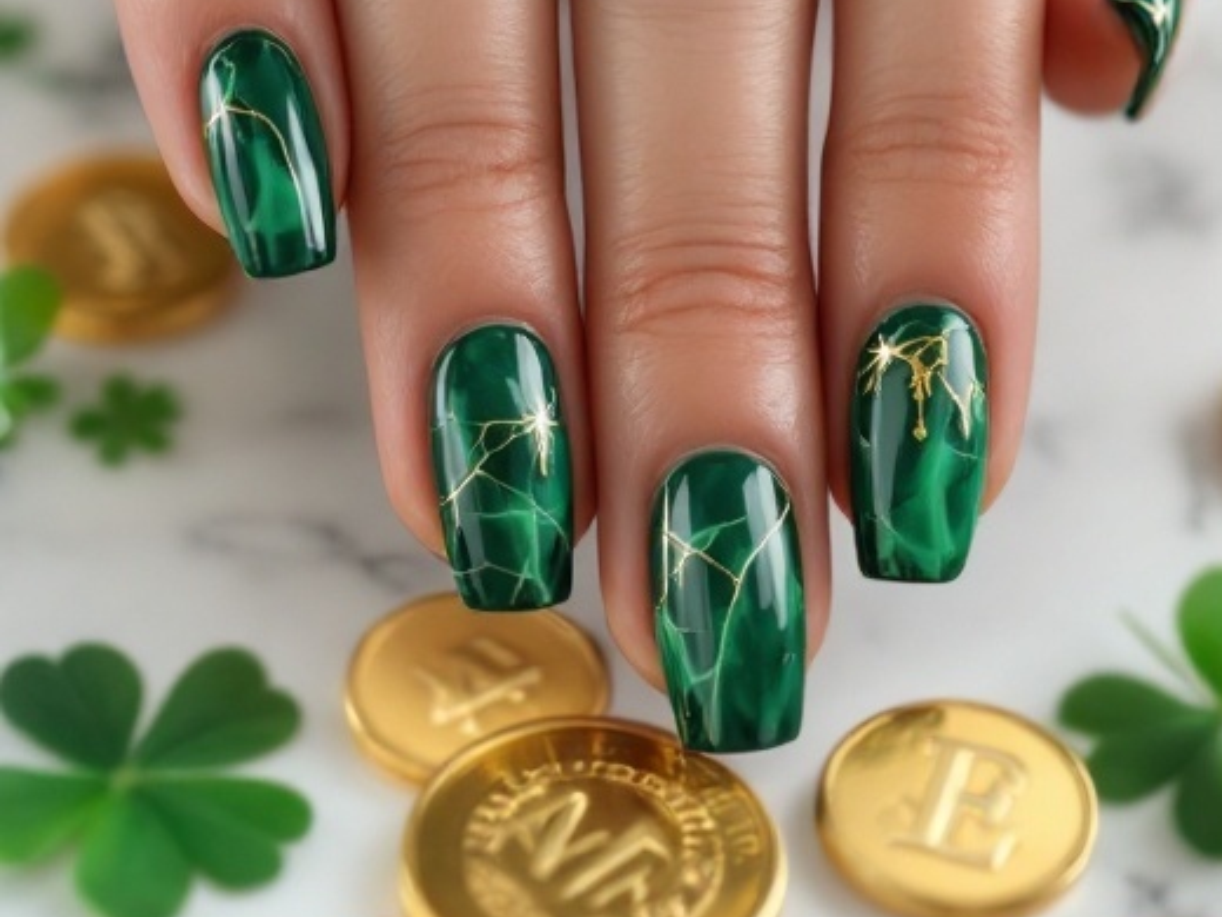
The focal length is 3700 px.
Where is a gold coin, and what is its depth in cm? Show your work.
Position in the image: (595, 871)
Endpoints: (407, 831), (779, 904)
Size in pixels = sqrt((779 - 407)^2 + (904 - 831)^2) = 379 px
Physical size ≈ 2.6 cm
Depth = focal length * physical size / size in pixels = 3700 * 2.6 / 379 = 25.4 cm
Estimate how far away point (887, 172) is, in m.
0.277
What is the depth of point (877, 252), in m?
0.274
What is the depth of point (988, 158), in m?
0.278
